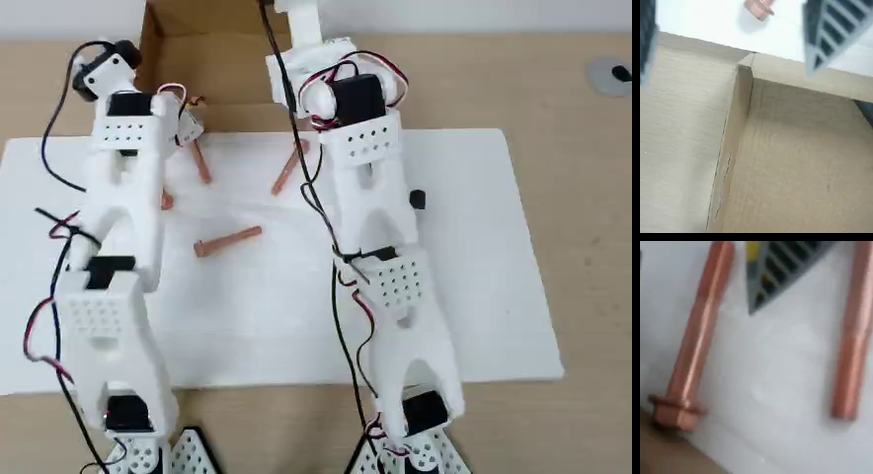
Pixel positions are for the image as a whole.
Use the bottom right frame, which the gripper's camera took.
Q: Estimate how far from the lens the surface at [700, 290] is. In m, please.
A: Estimated at 0.126 m.
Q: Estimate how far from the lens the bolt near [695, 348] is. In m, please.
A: Estimated at 0.123 m.
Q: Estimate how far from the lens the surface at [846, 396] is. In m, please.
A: Estimated at 0.129 m.
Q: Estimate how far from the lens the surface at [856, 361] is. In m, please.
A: Estimated at 0.129 m.
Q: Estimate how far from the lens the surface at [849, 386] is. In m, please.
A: Estimated at 0.129 m.
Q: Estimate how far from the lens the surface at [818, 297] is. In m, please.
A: Estimated at 0.137 m.
